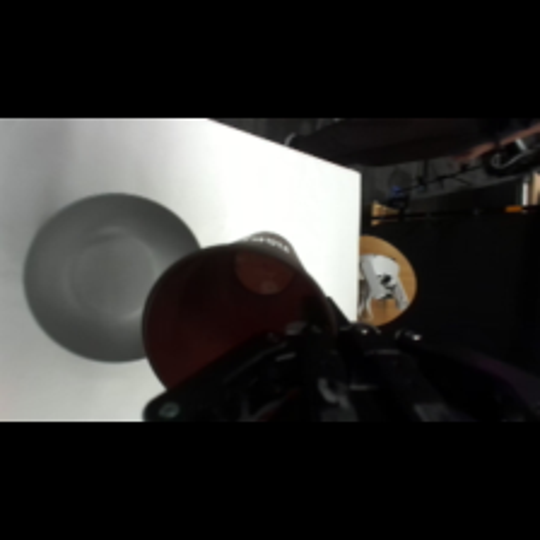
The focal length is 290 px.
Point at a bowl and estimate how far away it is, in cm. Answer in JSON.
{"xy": [90, 271], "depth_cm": 32.3}
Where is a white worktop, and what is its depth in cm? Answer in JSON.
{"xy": [278, 194], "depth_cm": 48.7}
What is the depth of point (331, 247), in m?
0.564
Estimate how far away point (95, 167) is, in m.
0.331
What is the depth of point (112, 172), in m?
0.341
